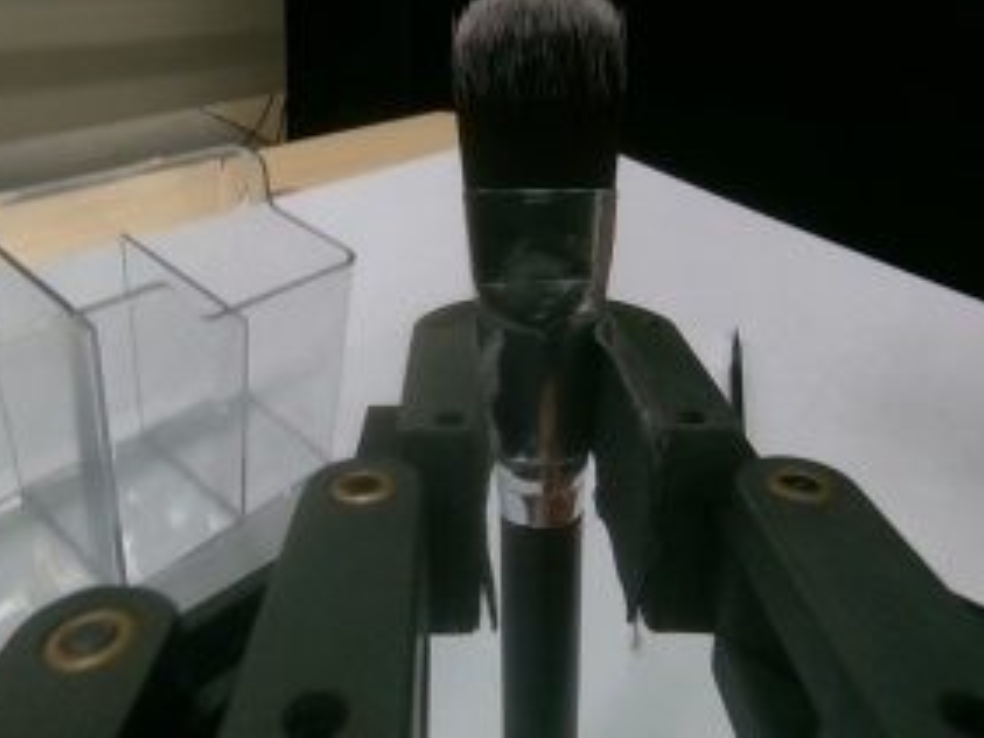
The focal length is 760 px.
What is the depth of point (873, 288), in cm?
47.7
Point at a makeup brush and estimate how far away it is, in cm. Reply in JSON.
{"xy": [541, 33], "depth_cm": 7.6}
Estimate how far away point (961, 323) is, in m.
0.455
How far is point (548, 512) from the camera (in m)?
0.089
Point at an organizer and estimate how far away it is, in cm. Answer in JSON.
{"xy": [61, 344], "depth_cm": 15.8}
